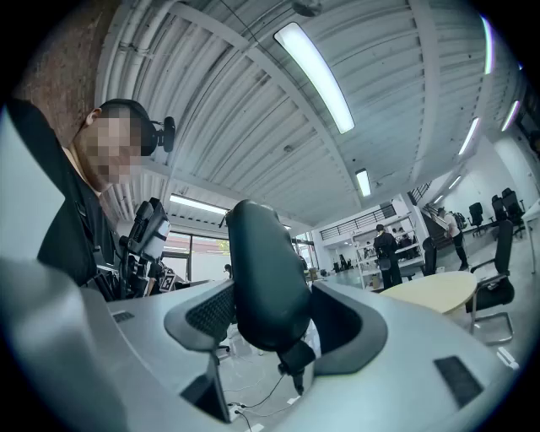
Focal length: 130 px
distance camera point 168,255

287 cm

Does point 337,234 or point 169,245 sit farther from the camera?

point 337,234

Distance of point 301,200 from the lens?

314 cm

Could you figure out which of point 193,270 and point 230,106 is farther away?

point 193,270

Length of the straight line joining point 301,200 and point 169,245?

386 cm

